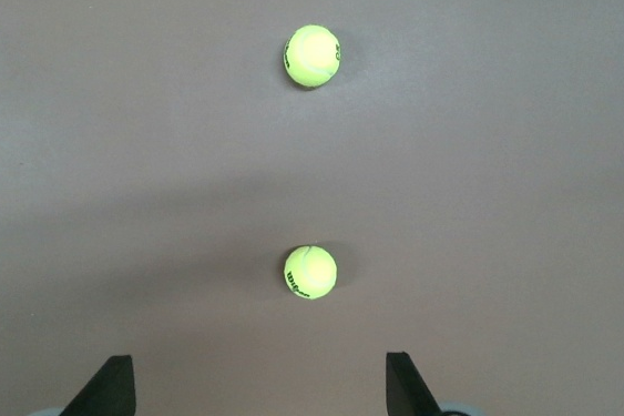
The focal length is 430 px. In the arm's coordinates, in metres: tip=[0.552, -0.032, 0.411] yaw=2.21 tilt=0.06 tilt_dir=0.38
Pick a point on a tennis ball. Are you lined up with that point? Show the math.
Tennis ball: at (312, 52)
Spot straight below the gripper: (281, 197)
Gap right in the picture ~ 0.039 m
Gap up in the picture ~ 0.173 m
Picture right, in the arm's axes = (cos(yaw), sin(yaw)) = (cos(2.21), sin(2.21)) = (-0.597, 0.803)
Picture up, in the arm's axes = (-sin(yaw), cos(yaw)) = (-0.803, -0.597)
Move = gap right * picture right + gap up * picture up = 0.039 * (-0.597, 0.803) + 0.173 * (-0.803, -0.597) = (-0.162, -0.072) m
New position = tip + move = (0.552, -0.032) + (-0.162, -0.072) = (0.390, -0.104) m
Length of the move = sqrt((-0.162)**2 + (-0.072)**2) = 0.177 m
Lined up (within 0.02 m)? 0.177 >= 0.02, so no
